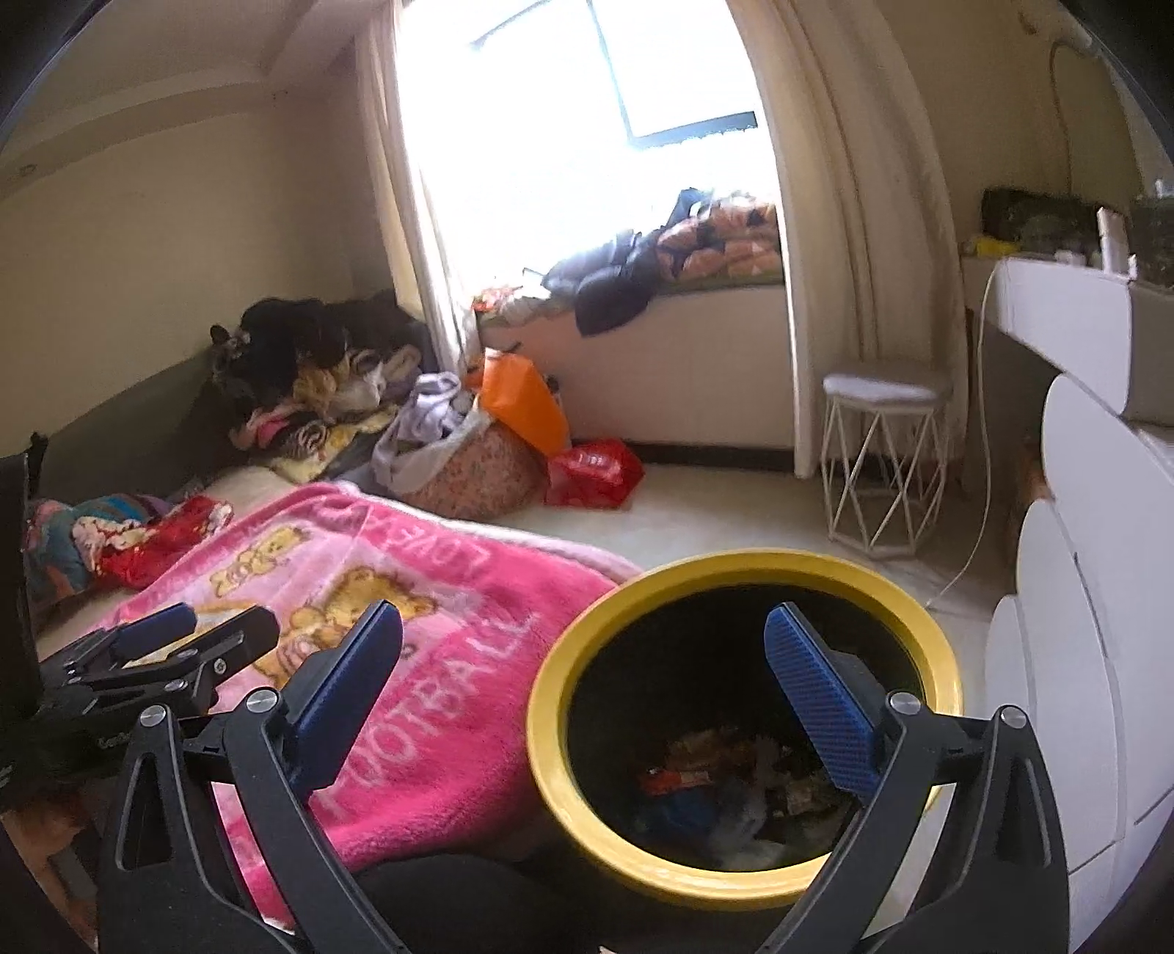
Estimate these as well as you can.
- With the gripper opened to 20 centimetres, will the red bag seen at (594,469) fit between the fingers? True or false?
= false
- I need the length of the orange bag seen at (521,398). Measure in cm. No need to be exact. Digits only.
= 43
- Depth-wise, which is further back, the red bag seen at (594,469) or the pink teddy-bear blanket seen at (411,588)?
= red bag
